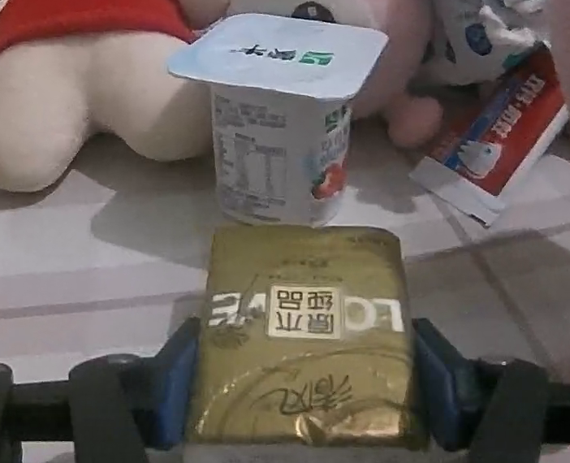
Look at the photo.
Is the gold tissue pack at pixel (304, 360) nearer to the point the photo was taken from than point (93, 177)?
[A] Yes [B] No
[A] Yes
What is the true 3D distance from point (274, 42) to the gold tissue pack at pixel (304, 360)?
[A] 0.8 in [B] 5.0 in [C] 1.5 in [D] 2.7 in
[B] 5.0 in
What's the z-distance of point (145, 145) from the camera?
[A] 29.8 in [B] 9.6 in [C] 14.0 in [D] 20.4 in
[B] 9.6 in
For this image, determine the depth of point (262, 348).
[A] 11.7 in [B] 5.3 in
[B] 5.3 in
